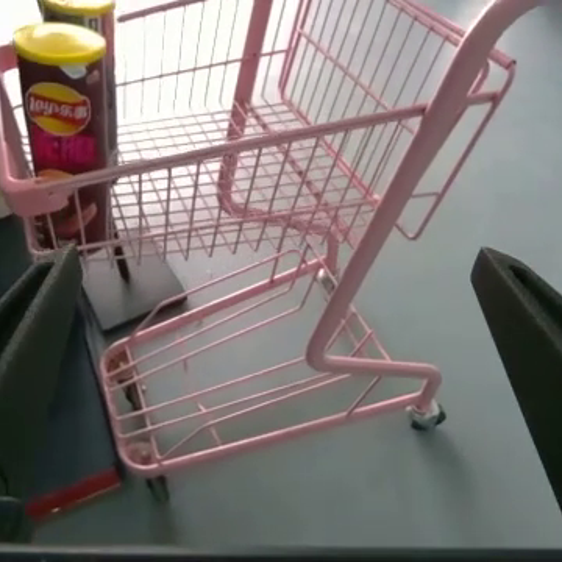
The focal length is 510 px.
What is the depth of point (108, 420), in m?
0.96
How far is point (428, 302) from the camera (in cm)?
132.1
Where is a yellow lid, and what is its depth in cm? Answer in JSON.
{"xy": [52, 44], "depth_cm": 38.4}
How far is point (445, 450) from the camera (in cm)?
106.9
